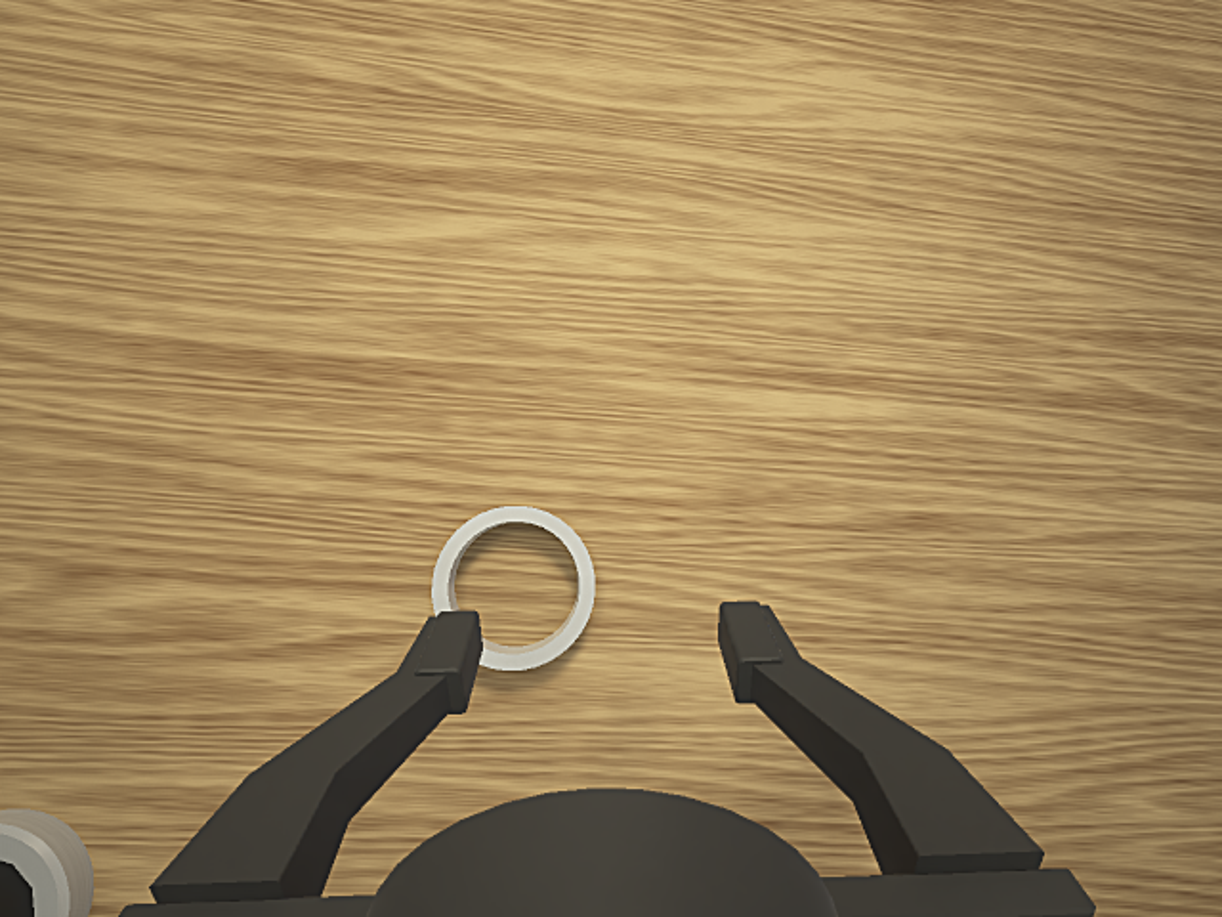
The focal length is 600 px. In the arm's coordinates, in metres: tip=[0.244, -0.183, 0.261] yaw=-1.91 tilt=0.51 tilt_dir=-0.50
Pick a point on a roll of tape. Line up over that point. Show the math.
Roll of tape: pixel (518, 652)
Going straight down, the gripper lands at: (570, 570)
Offset right in the picture ~ -0.032 m
Offset up in the picture ~ -0.044 m
Picture right, in the arm's axes = (cos(yaw), sin(yaw)) = (cos(-1.91), sin(-1.91)) = (-0.333, -0.943)
Picture up, in the arm's axes = (-sin(yaw), cos(yaw)) = (0.943, -0.333)
Move = offset right * picture right + offset up * picture up = -0.032 * (-0.333, -0.943) + (-0.044) * (0.943, -0.333) = (-0.031, 0.045) m
Goal = tip + move = (0.244, -0.183) + (-0.031, 0.045) = (0.213, -0.138) m
Distance to move = sqrt((-0.031)**2 + 0.045**2) = 0.055 m
Lined up before the move (within 0.02 m)? 0.055 >= 0.02, so no
